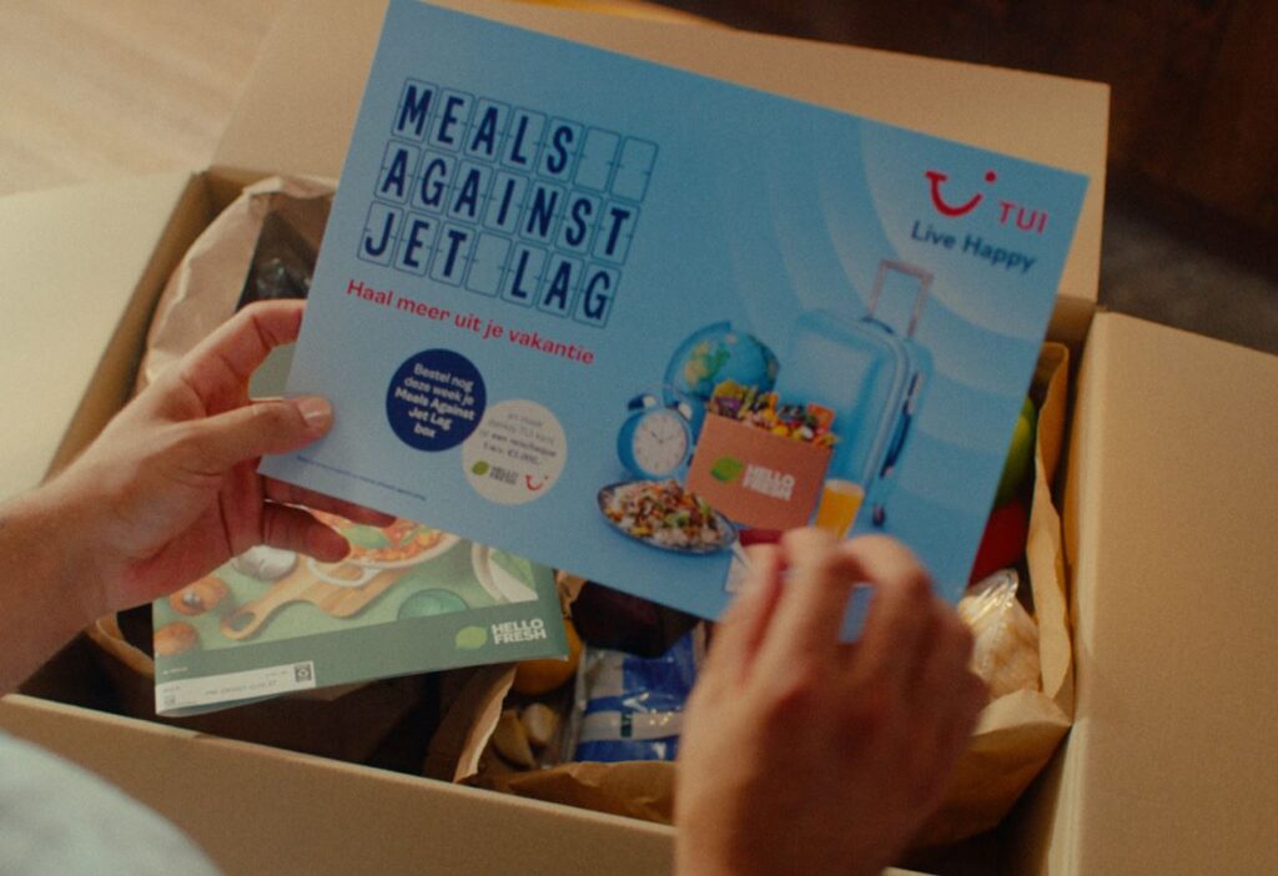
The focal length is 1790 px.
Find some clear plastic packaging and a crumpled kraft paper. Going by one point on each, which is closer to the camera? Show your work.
Clear plastic packaging: pixel (633, 703), depth ≈ 75.8 cm
Crumpled kraft paper: pixel (995, 735), depth ≈ 68.7 cm
Comparison: 68.7 < 75.8
Closer to the camera: crumpled kraft paper
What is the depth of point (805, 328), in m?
0.643
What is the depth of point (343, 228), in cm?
66.8
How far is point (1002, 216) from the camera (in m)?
0.625
